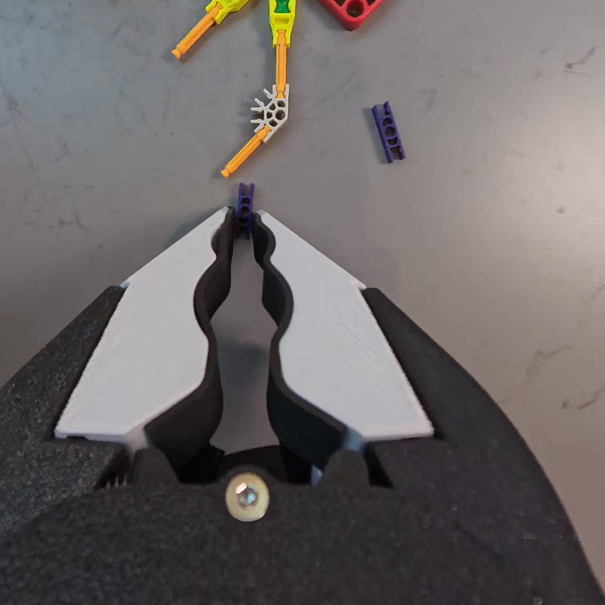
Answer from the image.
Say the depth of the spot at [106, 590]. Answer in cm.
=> 4.5cm
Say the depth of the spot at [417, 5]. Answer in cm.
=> 13.8cm
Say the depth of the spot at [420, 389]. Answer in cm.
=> 7.8cm
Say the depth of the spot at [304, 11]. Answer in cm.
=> 13.4cm
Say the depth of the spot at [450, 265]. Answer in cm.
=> 16.1cm
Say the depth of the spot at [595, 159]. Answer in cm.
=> 15.7cm
